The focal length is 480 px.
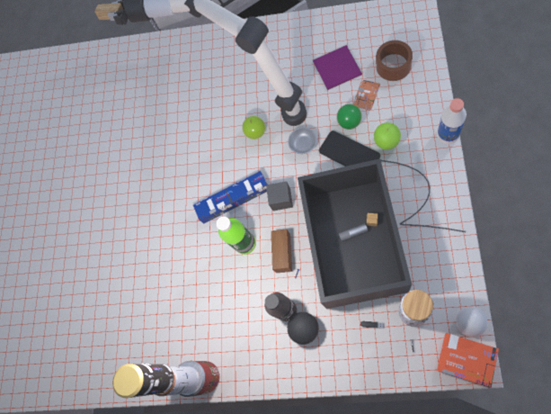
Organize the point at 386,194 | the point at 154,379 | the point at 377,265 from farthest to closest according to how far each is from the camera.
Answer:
the point at 377,265 > the point at 386,194 > the point at 154,379

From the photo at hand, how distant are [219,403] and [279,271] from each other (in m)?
0.97

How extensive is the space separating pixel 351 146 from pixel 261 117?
27.3cm

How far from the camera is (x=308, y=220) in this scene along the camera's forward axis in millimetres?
1093

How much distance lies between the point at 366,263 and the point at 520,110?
1321 millimetres

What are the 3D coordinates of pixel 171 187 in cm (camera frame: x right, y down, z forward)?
(-28.3, -5.3, 132.9)

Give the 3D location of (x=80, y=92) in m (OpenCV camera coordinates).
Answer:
(-0.589, -0.348, 1.495)

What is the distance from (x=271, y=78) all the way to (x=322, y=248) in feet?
1.41

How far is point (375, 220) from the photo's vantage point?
115.4cm

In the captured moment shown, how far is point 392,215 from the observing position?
105.6 cm

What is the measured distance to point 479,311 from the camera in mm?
1013

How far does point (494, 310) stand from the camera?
70.05 inches

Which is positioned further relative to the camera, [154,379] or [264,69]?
[264,69]

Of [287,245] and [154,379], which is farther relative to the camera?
[287,245]

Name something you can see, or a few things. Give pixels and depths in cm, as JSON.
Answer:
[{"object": "bottle", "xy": [235, 235], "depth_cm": 109.4}, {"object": "box", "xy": [231, 197], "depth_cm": 124.1}]

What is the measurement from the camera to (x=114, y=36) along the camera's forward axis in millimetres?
2584

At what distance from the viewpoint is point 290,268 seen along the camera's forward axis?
45.86 inches

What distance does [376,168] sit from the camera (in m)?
1.13
